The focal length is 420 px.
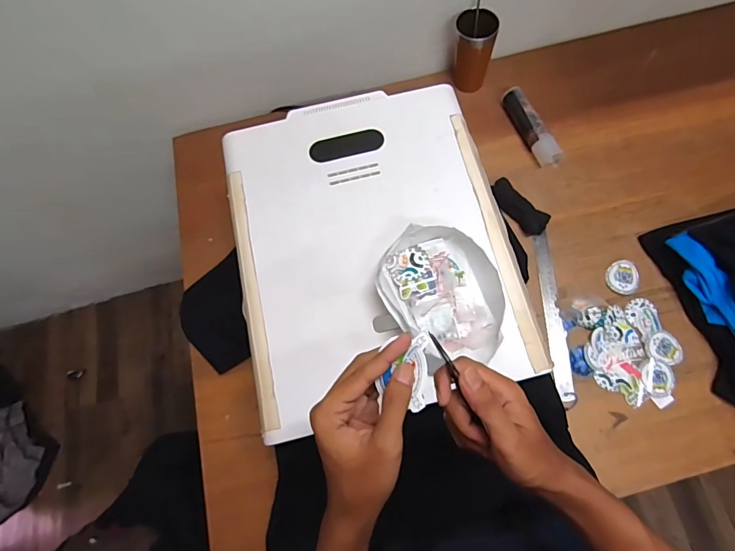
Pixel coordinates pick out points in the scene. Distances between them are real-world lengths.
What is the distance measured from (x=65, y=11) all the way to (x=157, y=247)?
85.8 cm

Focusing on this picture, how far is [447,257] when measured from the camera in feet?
2.000

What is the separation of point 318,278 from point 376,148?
23.5 cm

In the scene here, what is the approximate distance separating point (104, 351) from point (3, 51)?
1.039 metres

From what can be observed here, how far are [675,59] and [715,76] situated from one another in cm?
8.6

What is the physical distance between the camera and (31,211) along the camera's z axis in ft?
5.240

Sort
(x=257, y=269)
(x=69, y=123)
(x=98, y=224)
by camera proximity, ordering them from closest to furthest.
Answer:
(x=257, y=269) < (x=69, y=123) < (x=98, y=224)

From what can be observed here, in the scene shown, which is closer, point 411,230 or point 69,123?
point 411,230

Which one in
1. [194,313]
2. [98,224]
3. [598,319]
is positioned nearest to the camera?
[598,319]

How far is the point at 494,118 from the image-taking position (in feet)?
2.844

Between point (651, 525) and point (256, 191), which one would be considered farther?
point (651, 525)

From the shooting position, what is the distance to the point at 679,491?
1.278 metres

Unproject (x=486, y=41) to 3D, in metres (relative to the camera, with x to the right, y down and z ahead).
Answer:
(0.234, -0.457, 0.806)

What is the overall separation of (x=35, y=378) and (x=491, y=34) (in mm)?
1904

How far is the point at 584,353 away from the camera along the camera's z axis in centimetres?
70.8

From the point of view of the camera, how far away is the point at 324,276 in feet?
2.074

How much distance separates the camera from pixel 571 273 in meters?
0.766

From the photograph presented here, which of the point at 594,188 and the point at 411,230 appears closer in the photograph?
the point at 411,230

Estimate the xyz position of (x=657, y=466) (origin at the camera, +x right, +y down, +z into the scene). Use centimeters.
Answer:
(47.1, 30.9, 65.1)

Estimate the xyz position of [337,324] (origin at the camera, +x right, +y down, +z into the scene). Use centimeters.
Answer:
(-4.1, 7.0, 60.6)

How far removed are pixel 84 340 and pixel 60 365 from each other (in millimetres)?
119

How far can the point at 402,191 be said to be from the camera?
66.2 cm

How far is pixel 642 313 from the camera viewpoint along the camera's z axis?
71.3cm
